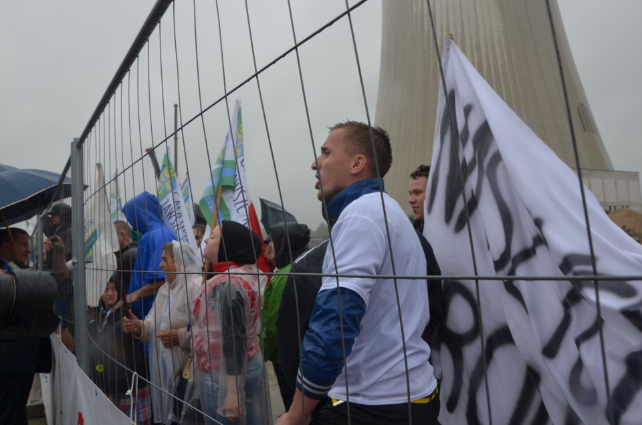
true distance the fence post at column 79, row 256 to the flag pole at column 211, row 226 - 0.96 meters
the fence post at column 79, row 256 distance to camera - 3.97 meters
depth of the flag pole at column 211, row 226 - 3.48 meters
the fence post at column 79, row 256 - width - 0.04 meters
